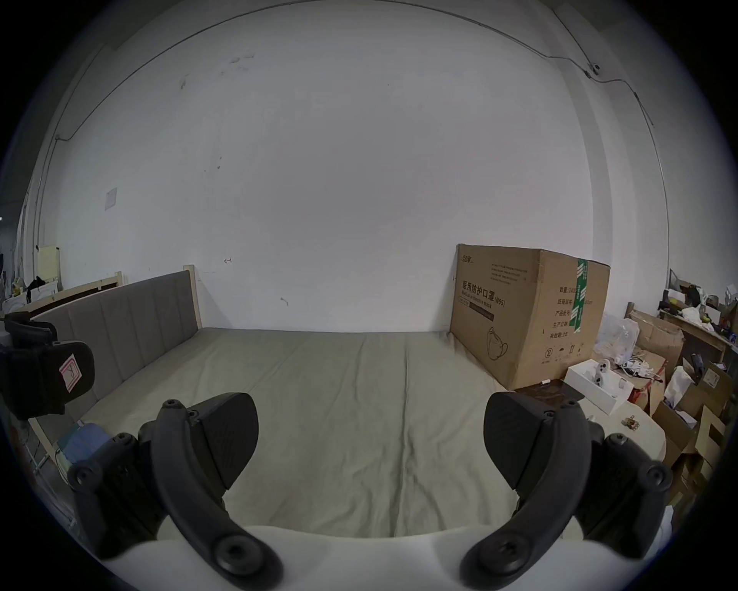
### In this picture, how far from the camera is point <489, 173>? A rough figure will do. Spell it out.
one thousand twelve millimetres

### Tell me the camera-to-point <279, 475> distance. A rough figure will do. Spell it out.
three hundred thirty millimetres

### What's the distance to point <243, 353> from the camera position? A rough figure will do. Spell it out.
eight hundred thirty-one millimetres

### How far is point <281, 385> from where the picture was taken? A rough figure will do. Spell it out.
six hundred fifty-four millimetres

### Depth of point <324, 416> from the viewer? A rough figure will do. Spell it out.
five hundred thirty-five millimetres

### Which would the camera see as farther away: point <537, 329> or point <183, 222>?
point <183, 222>

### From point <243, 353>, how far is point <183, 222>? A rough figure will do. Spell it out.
eight hundred ninety-three millimetres

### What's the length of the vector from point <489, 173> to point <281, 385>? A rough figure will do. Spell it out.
one thousand four hundred fifty-three millimetres

